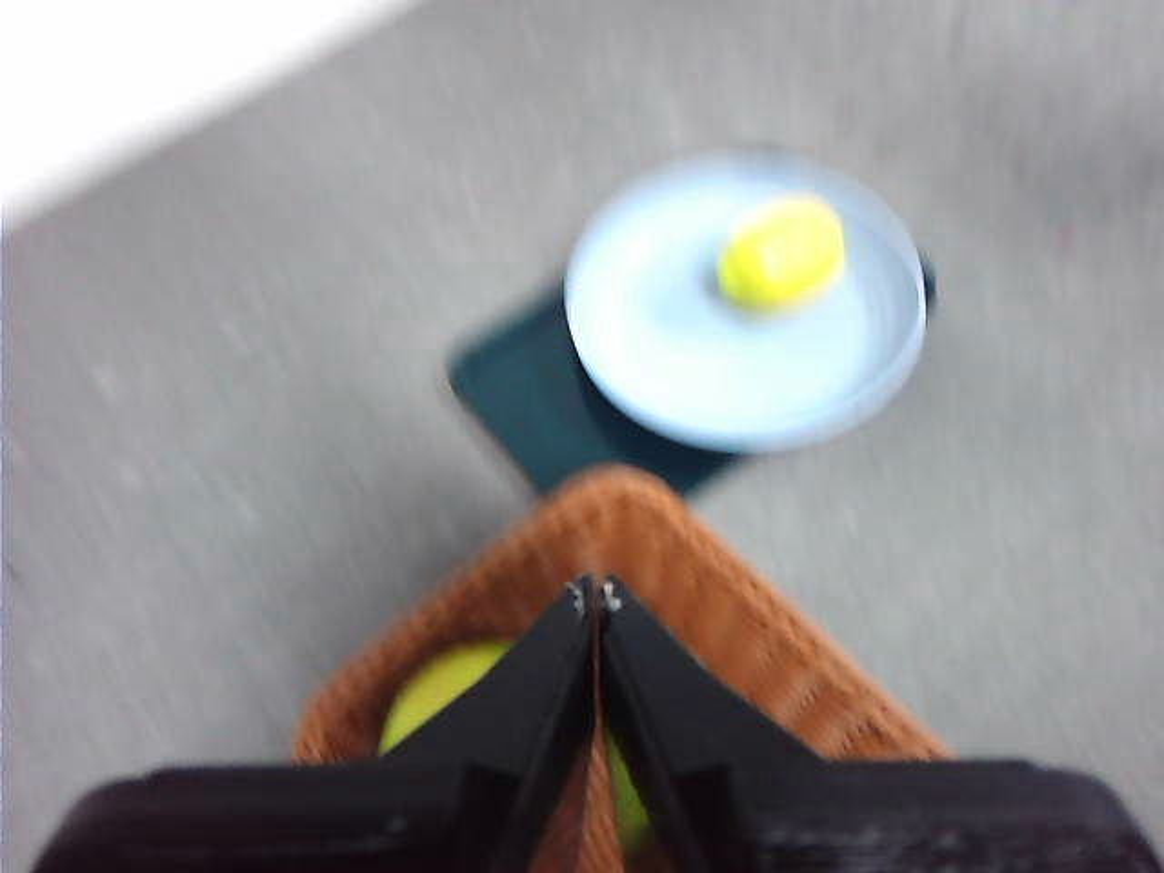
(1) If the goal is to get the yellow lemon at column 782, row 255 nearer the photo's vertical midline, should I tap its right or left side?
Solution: Right.
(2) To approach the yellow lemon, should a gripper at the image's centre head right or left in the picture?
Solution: Right.
